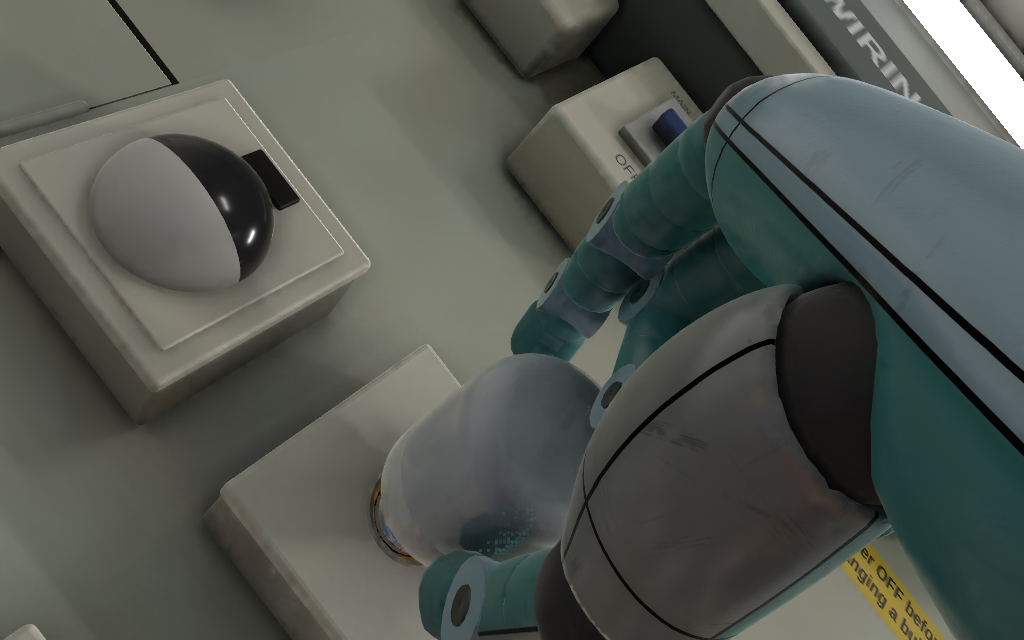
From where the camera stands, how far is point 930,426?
6.9 centimetres

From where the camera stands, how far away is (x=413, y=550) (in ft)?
0.669

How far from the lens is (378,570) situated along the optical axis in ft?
0.748

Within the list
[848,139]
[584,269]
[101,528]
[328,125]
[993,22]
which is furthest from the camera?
[993,22]

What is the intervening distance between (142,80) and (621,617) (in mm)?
295

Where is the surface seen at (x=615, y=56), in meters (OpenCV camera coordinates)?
(0.062, -0.159, 0.456)

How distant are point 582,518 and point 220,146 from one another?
0.619 ft

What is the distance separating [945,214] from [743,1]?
0.340 m

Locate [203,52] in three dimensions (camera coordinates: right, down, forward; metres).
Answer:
(-0.133, -0.116, 0.327)

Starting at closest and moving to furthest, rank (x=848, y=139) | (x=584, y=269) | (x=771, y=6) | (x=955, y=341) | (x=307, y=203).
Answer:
(x=955, y=341) < (x=848, y=139) < (x=584, y=269) < (x=307, y=203) < (x=771, y=6)

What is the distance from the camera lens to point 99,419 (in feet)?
0.815

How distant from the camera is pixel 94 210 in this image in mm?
222

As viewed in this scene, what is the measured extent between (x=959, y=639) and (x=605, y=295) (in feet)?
0.450

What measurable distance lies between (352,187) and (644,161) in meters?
0.139

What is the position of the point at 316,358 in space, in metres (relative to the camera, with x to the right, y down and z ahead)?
(-0.076, 0.015, 0.295)

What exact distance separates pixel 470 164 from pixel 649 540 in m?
0.305

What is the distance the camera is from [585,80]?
0.457m

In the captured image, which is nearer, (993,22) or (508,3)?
(508,3)

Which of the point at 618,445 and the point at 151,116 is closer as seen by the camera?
the point at 618,445

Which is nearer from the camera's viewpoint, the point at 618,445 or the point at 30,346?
the point at 618,445

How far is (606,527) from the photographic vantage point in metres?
0.102

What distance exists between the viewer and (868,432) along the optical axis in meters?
0.080

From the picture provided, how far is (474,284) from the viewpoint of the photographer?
13.77 inches
